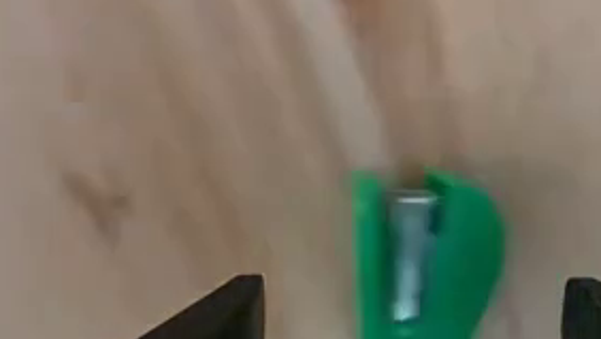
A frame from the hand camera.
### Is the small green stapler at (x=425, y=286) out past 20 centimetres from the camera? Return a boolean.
false

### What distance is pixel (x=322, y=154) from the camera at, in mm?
around 123 millimetres

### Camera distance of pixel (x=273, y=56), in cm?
around 12 centimetres

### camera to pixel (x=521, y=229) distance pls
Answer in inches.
around 5 inches

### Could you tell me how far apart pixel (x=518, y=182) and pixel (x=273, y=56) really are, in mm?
around 51 millimetres

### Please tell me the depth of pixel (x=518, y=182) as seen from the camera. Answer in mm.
around 127 millimetres

